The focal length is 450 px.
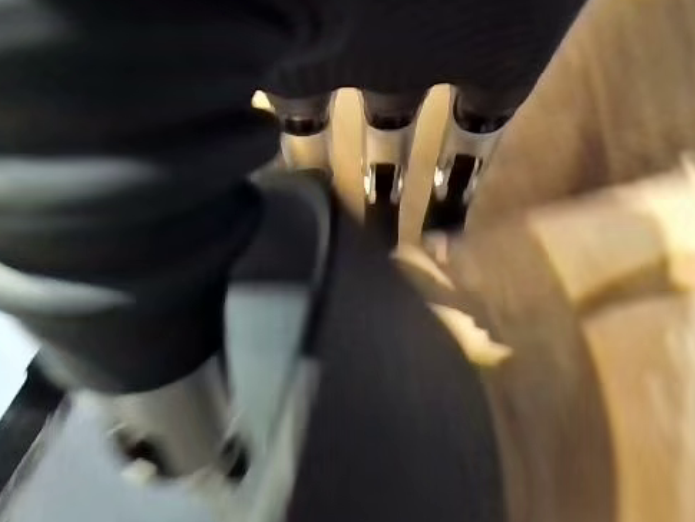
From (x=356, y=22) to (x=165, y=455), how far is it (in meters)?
0.09

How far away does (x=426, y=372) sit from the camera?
12.9cm

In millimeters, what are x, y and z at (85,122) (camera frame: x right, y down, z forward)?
(-26, -13, 45)

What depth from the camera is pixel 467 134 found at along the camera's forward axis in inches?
4.46

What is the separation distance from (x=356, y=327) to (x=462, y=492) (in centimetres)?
5.1

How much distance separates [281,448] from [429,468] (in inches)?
1.57

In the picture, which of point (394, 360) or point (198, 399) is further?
point (394, 360)

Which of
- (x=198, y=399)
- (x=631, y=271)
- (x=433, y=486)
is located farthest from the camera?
(x=631, y=271)

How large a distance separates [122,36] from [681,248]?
179 mm

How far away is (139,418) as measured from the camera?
7.7 centimetres

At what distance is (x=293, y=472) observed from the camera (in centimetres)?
10.2

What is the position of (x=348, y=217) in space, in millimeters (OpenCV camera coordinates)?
(0, -13, 141)

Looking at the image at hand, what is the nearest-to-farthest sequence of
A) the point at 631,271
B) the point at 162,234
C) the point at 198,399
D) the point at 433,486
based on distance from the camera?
the point at 162,234 < the point at 198,399 < the point at 433,486 < the point at 631,271

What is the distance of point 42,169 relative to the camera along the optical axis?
0.05m

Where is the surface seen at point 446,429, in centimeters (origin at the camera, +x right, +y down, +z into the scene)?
(2.7, 4.6, 12.2)

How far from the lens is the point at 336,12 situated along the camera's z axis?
0.06 metres

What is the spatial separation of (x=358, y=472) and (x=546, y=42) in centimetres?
9.9

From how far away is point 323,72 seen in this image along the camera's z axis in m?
0.08

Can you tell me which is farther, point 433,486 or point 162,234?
point 433,486

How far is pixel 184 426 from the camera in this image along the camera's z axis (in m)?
0.08

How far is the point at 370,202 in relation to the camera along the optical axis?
5.42 inches

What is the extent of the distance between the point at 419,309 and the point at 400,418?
35mm

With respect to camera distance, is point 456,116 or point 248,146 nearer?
point 248,146
